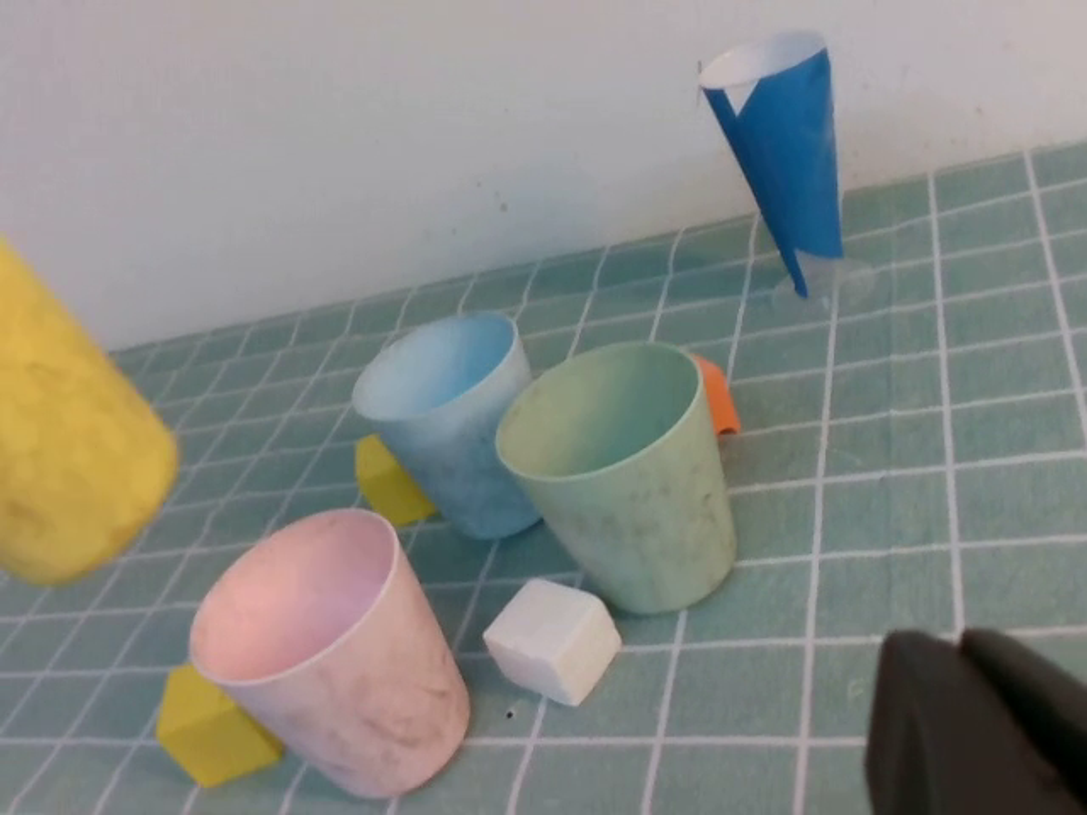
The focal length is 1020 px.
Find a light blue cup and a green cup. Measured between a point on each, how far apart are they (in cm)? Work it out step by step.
Light blue cup: at (450, 406), depth ~ 42.6 cm
Green cup: at (608, 442), depth ~ 42.3 cm
Offset across the image ~ 6.7 cm
Depth offset = 42.6 - 42.3 = 0.3 cm
Straight-line distance = sqrt(offset across the image**2 + depth offset**2) = sqrt(6.7**2 + 0.3**2) = 6.7 cm
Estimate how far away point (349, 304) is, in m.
0.778
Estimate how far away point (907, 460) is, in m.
0.424
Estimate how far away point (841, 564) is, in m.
0.394
